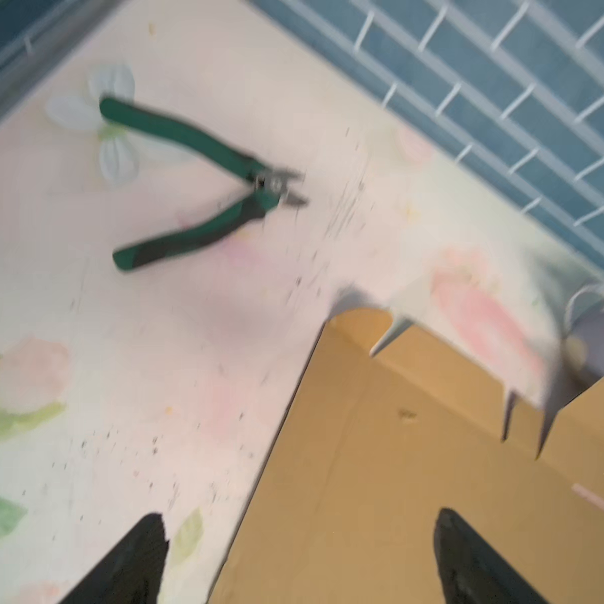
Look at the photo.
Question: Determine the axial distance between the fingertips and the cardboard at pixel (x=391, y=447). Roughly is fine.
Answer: 15 centimeters

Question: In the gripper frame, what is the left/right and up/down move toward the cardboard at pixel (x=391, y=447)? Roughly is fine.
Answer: 8 centimeters right, 13 centimeters down

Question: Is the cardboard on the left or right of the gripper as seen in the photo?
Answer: Right

